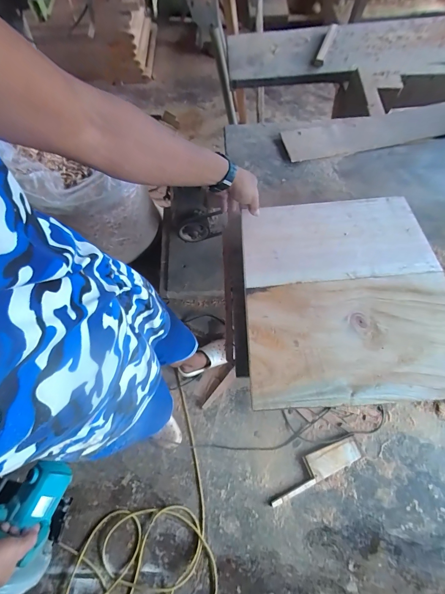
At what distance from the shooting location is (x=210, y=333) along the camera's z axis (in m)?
1.43

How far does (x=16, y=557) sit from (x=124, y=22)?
2857 mm

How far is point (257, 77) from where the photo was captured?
108.1cm

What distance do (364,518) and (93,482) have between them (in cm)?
109.2

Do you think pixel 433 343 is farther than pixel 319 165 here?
No

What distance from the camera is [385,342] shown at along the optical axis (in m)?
0.58

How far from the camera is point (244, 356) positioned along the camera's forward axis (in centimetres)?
57.9

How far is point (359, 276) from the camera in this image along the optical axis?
626 millimetres

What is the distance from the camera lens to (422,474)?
1.23 meters

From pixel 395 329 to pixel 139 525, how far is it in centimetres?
119.5

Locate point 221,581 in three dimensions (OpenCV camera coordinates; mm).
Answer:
(-9, 1042, 1063)

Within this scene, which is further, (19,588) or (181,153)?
(19,588)

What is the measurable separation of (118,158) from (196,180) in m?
0.15

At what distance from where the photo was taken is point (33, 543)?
0.51 m

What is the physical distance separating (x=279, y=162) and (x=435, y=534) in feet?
4.82

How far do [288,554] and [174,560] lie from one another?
0.43 metres

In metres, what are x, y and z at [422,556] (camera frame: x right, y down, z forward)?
(0.739, 0.967, 1.124)

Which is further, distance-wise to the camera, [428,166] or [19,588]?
[428,166]

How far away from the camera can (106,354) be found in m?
0.34

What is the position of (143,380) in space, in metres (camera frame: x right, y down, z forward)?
(-0.145, 0.151, 0.515)

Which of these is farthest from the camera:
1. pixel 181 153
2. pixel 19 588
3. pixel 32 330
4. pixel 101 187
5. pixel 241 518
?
pixel 241 518

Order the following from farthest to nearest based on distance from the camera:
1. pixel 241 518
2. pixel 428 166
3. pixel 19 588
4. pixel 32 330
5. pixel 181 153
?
pixel 241 518, pixel 428 166, pixel 19 588, pixel 181 153, pixel 32 330

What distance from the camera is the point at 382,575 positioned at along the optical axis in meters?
1.10
